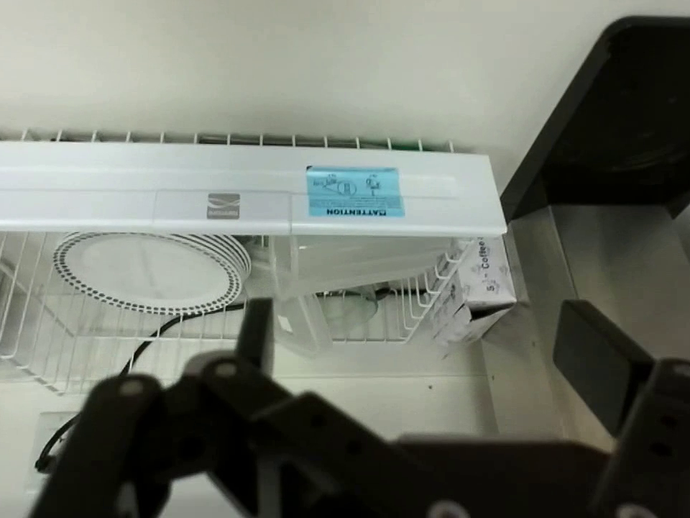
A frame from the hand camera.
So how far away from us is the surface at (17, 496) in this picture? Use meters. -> 0.766 m
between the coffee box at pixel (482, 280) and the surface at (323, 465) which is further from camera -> the coffee box at pixel (482, 280)
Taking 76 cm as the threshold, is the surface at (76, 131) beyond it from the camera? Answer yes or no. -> no
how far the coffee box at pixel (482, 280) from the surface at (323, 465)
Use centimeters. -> 60.5 cm
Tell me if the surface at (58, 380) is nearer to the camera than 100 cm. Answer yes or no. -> yes
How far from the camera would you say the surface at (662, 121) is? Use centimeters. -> 57.5 cm
